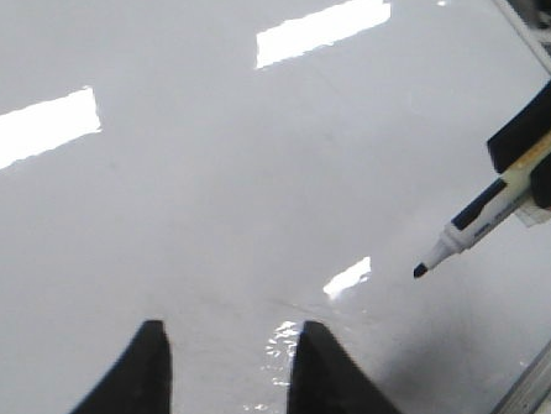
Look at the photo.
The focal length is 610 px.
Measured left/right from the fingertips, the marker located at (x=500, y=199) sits five inches to the right.
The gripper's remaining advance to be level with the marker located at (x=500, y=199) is six inches.
